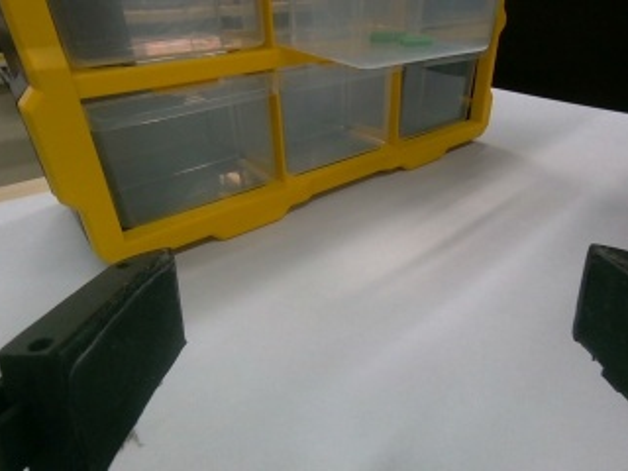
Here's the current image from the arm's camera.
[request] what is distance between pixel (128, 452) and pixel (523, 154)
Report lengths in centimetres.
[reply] ~41.7cm
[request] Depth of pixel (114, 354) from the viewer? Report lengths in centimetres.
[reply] The depth is 7.3cm.
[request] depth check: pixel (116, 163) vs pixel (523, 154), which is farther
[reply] My answer is pixel (523, 154).
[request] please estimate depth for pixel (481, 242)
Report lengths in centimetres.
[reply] It's about 29.0cm away.
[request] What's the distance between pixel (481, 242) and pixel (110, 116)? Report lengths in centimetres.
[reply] 24.2cm
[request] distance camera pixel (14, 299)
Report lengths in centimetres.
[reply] 25.9cm from the camera.
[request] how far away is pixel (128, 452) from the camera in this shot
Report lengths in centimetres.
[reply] Maybe 17.3cm.
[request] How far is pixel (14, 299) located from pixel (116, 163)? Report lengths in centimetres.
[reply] It's about 10.0cm.
